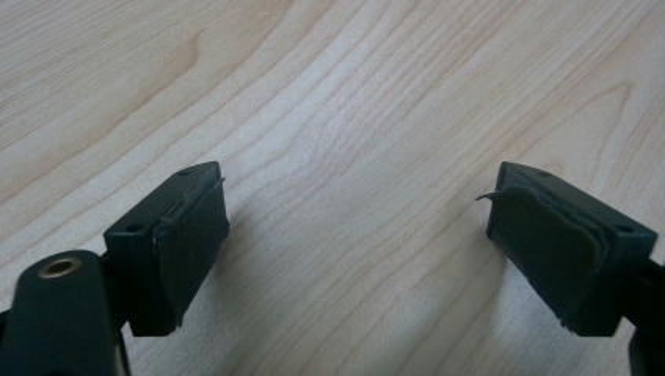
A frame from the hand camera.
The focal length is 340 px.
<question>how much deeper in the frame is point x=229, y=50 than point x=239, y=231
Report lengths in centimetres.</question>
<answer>3.1 cm</answer>
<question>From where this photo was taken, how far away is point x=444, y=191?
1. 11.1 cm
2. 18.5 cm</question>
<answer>1. 11.1 cm</answer>
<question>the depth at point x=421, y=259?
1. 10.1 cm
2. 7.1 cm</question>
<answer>1. 10.1 cm</answer>
